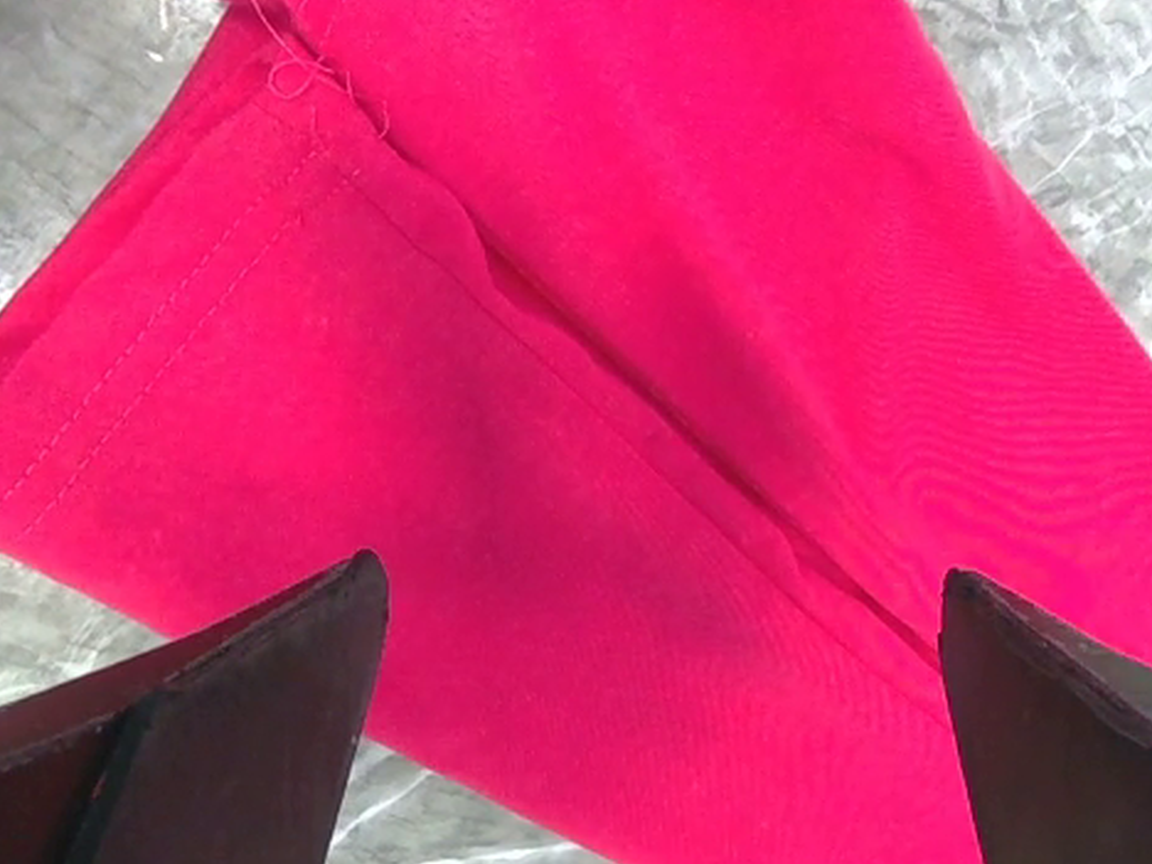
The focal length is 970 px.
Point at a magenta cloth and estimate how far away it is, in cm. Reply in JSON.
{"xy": [567, 254], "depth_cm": 19.9}
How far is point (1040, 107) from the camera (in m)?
0.24
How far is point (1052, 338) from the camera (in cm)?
25.8
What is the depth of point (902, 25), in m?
0.20
